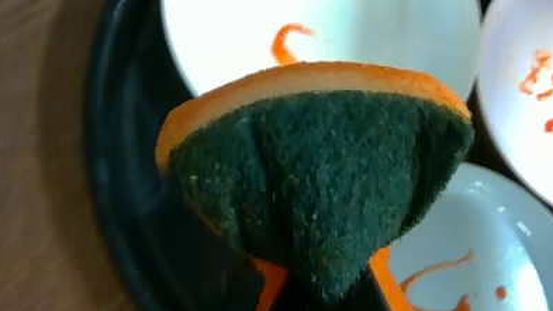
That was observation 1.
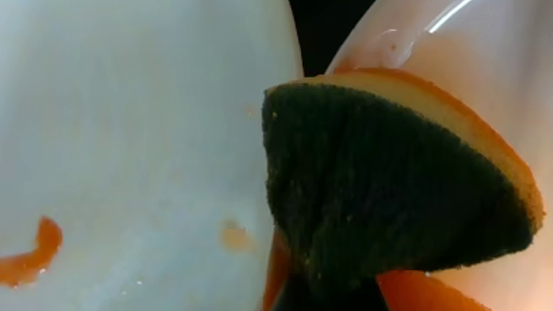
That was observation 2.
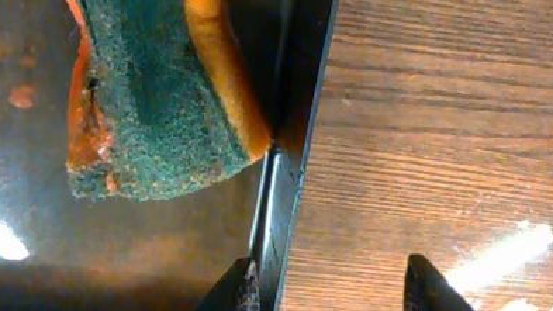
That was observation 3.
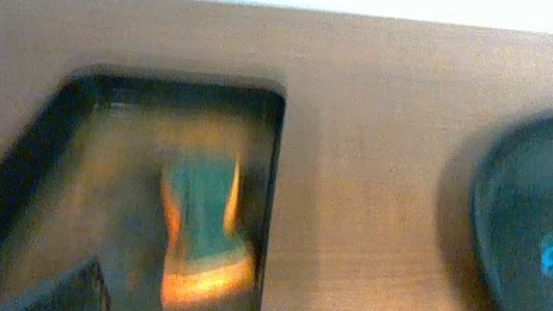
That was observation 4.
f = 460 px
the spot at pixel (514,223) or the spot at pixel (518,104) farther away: The spot at pixel (518,104).
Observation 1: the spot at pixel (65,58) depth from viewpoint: 243 millimeters.
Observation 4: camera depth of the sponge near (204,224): 301 millimeters.
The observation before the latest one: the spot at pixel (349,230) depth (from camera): 174 millimeters.
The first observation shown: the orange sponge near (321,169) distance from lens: 77 millimeters.
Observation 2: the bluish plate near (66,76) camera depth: 124 millimeters.
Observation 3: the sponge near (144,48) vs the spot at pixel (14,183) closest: The sponge near (144,48).
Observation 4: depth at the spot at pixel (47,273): 312 millimeters.
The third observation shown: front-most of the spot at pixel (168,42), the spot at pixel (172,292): The spot at pixel (168,42).
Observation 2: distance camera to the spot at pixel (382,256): 77 millimeters.
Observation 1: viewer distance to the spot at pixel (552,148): 281 millimeters.
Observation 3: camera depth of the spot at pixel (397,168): 162 millimeters.
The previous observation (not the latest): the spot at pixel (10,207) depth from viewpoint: 171 millimeters.
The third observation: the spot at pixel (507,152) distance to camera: 158 millimeters.
